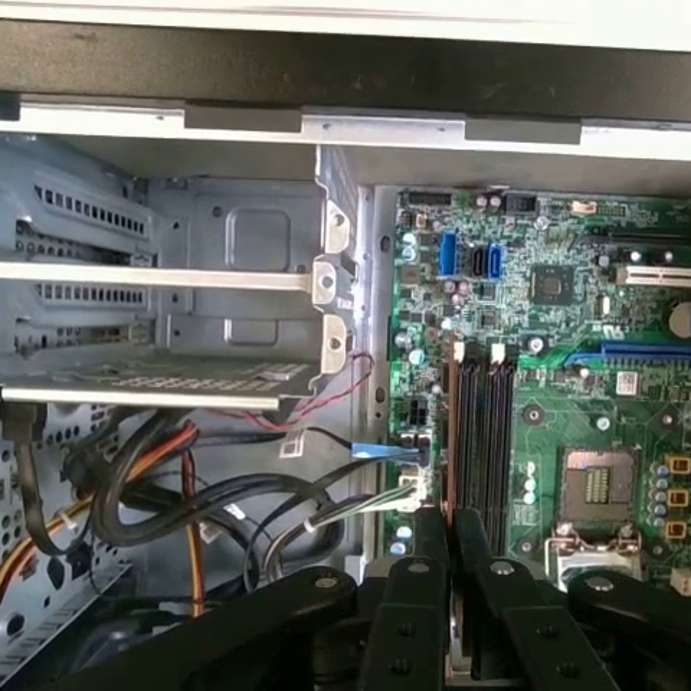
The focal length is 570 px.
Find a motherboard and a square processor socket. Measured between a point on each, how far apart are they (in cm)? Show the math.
Motherboard: pixel (602, 353), depth ≈ 31.1 cm
Square processor socket: pixel (596, 478), depth ≈ 31.7 cm
Offset in the image plane ≈ 7.0 cm
Depth offset = 31.7 − 31.1 = 0.6 cm
Straight-line distance = √(offset in the image plane² + depth offset²) = √(7.0² + 0.6²) = 7.0 cm
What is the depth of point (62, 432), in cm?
26.1
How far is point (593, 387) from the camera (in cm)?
31.4
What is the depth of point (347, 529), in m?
0.33
